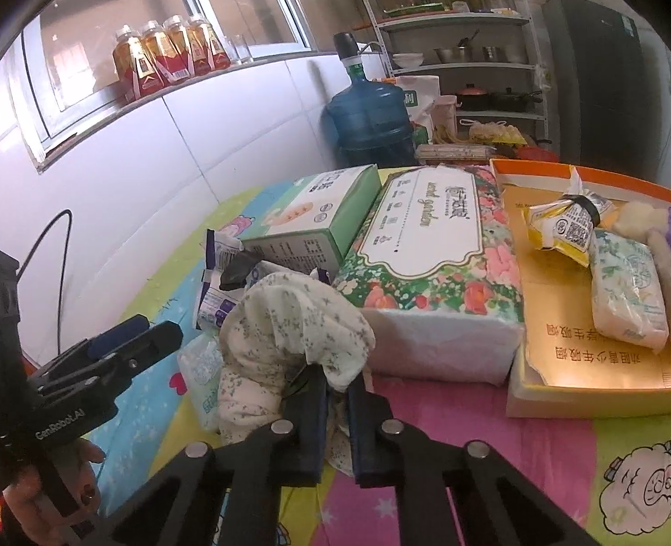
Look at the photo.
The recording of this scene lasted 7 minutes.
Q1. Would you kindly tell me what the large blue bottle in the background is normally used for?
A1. Holding drinking water

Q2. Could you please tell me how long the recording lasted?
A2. The recording lasted 7 minutes.

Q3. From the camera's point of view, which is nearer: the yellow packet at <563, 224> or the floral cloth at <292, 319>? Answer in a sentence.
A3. Of the floral cloth at <292, 319> and the yellow packet at <563, 224>, the one nearer the lens is the floral cloth.

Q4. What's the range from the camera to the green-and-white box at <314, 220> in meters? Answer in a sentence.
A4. By my estimate, the green-and-white box at <314, 220> is 0.147 m from the camera.

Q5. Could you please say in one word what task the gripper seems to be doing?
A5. Grasping

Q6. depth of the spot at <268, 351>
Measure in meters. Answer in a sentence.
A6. The distance from the camera to the spot at <268, 351> is 0.113 m.

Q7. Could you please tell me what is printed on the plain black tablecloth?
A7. The tablecloth isn't plain black; it is multicoloured, with a cartoon sheep among its prints.

